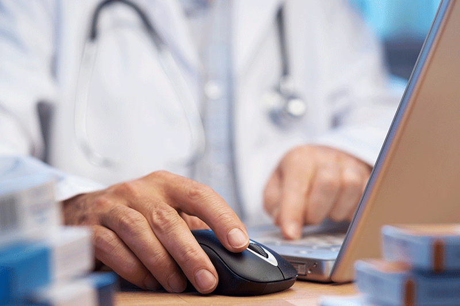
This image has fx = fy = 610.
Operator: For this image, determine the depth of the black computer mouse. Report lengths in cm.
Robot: 45.4 cm
